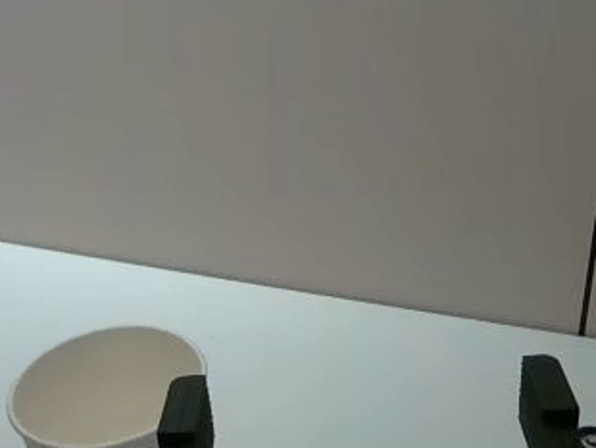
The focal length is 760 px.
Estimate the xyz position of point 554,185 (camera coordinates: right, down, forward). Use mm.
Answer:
(186, -28, 534)

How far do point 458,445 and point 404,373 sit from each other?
0.218ft

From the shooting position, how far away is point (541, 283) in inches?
22.71

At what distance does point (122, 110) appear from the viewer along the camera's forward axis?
0.619 meters

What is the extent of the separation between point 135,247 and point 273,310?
0.166m

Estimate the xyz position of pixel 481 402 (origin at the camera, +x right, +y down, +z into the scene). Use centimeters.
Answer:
(12.2, 11.8, 50.1)

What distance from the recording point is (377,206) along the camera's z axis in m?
0.588

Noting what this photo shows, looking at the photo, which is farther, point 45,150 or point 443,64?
point 45,150

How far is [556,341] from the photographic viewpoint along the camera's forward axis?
1.899ft

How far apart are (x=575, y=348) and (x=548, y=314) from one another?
57 mm

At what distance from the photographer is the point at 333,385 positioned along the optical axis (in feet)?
1.696

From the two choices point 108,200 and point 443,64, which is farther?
point 108,200

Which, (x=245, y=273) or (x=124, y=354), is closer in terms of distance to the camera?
(x=124, y=354)

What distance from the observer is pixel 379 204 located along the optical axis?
0.587 m

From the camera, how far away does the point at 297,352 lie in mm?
543

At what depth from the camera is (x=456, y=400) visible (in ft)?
1.651

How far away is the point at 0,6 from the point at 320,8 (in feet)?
0.871
